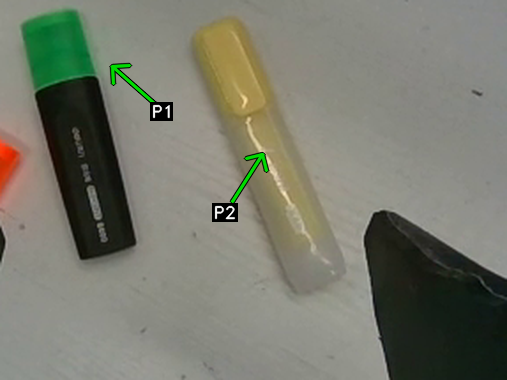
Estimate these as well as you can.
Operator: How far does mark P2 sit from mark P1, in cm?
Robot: ~7.9cm.
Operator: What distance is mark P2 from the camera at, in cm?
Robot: ~28.0cm.
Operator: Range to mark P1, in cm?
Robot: ~29.8cm.
